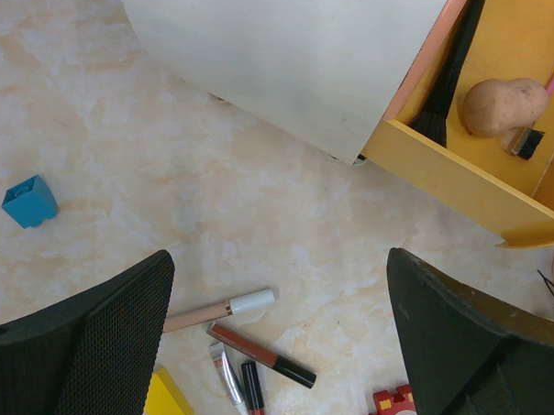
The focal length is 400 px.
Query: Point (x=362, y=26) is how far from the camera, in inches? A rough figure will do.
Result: 7
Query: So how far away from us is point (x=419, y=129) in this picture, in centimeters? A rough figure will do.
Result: 27
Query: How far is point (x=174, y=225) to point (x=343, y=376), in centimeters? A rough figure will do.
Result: 21
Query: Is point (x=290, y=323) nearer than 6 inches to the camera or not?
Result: No.
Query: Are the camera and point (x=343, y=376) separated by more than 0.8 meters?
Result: No.
